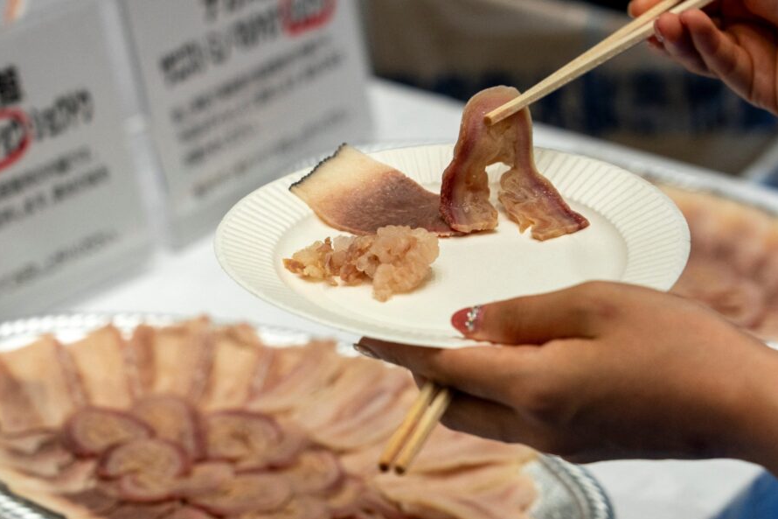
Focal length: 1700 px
Depth comparison of point column 546, row 166 and point column 23, row 385: the farther is point column 23, row 385.
Depth comparison of point column 222, row 501 and the white paper plate: the farther is point column 222, row 501.
The range from the camera to point column 561, row 372 is 0.608 m.
